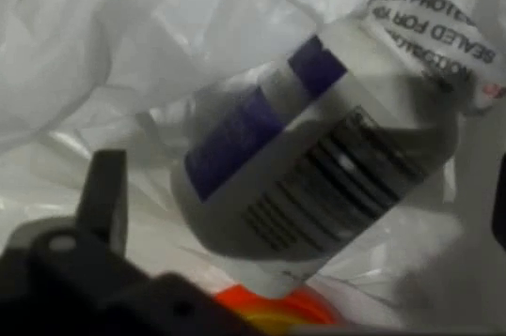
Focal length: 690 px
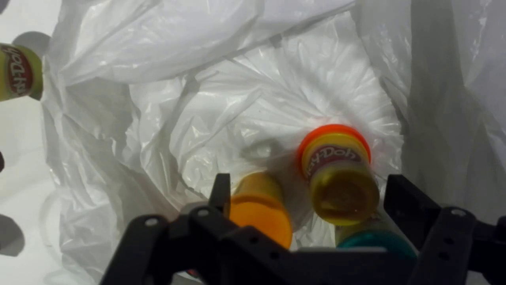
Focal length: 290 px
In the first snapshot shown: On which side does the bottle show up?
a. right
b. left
a
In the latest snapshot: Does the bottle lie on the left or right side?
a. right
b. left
b
